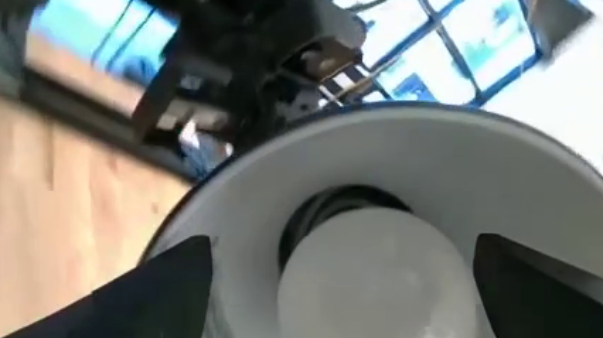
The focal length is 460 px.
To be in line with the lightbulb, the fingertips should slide 1 centimetre to the right.
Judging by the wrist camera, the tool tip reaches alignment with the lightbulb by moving down.
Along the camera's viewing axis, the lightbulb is 13 centimetres out.
